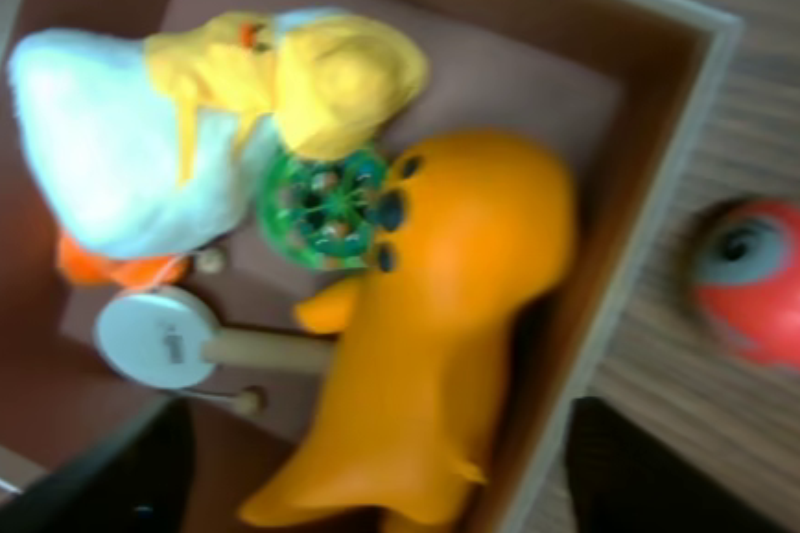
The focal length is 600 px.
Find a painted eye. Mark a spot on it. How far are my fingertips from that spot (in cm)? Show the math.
Where the fingertips would meet: pixel (367, 432), depth ~ 9.5 cm
Painted eye: pixel (745, 253), depth ~ 19.1 cm
Ahead = object depth - fingertip depth = 19.1 - 9.5 = 9.6 cm
Right of the fingertips ~ 12.1 cm
Down from the fingertips ~ -2.2 cm
Total distance = sqrt(ahead**2 + right**2 + down**2) = sqrt(9.6**2 + 12.1**2 + (-2.2)**2) = 15.6 cm
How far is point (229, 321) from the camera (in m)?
0.254
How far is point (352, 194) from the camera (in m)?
0.209
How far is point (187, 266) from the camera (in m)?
0.254
